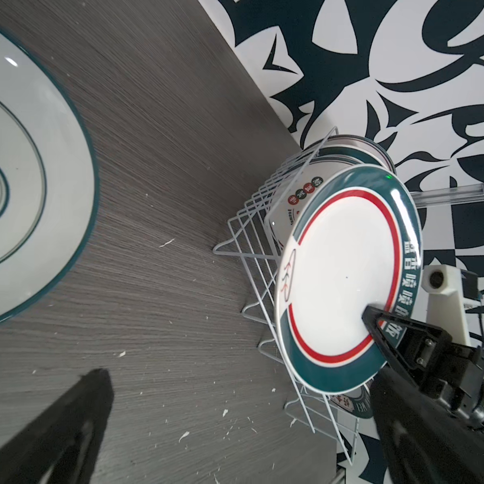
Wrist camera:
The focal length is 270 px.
Please report the distance between the fingertips and the green-rimmed plate near (350, 264).
A) 96.6 cm
B) 21.4 cm
C) 35.4 cm
D) 58.5 cm
B) 21.4 cm
